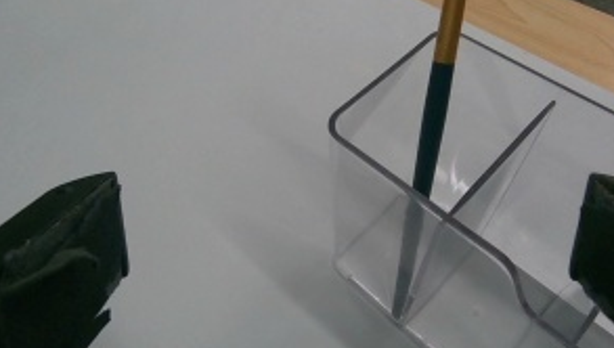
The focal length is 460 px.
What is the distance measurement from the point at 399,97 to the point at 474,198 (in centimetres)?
4.6

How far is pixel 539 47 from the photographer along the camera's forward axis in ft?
1.049

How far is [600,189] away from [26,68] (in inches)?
13.40

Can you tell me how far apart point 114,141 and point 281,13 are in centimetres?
14.7

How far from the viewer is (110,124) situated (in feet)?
0.897

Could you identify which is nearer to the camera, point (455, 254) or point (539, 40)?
point (455, 254)

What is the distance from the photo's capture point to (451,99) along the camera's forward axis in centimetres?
17.3

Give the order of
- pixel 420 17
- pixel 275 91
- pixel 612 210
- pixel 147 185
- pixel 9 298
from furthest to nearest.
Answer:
pixel 420 17 → pixel 275 91 → pixel 147 185 → pixel 612 210 → pixel 9 298

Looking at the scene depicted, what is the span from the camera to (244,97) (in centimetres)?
28.0

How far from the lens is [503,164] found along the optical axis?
0.132 m

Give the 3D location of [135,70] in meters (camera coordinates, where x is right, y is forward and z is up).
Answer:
(-0.114, 0.299, 0.069)

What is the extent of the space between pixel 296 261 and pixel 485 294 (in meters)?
0.109

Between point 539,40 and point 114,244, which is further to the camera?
point 539,40

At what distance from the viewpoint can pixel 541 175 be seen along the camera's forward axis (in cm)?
16.2

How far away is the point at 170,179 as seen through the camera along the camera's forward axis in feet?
0.816

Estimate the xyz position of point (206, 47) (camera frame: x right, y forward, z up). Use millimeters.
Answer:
(-68, 308, 86)

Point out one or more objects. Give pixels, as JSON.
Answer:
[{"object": "clear acrylic divided holder", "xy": [476, 263]}]

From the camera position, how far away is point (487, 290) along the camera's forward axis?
0.395 ft
